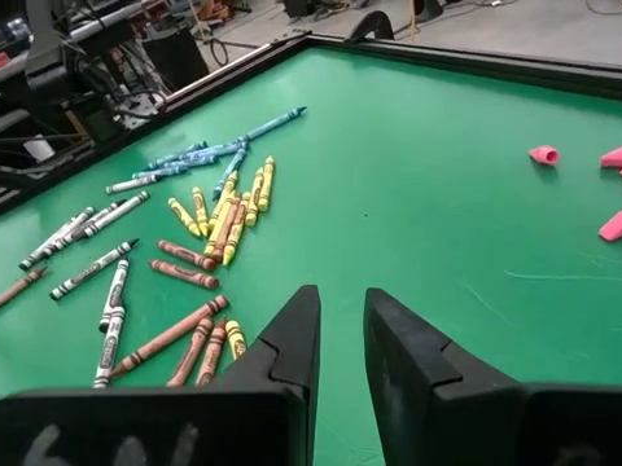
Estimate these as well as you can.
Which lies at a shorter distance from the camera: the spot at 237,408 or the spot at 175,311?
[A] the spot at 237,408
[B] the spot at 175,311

A

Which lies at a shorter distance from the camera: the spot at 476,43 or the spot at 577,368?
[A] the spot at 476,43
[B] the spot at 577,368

B

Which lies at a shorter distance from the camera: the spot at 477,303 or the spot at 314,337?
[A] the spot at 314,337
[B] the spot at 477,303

A

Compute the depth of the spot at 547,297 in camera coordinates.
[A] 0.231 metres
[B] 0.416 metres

A

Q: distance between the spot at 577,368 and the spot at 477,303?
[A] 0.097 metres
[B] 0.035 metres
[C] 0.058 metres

C

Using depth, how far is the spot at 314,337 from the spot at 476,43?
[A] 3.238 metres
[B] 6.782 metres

A

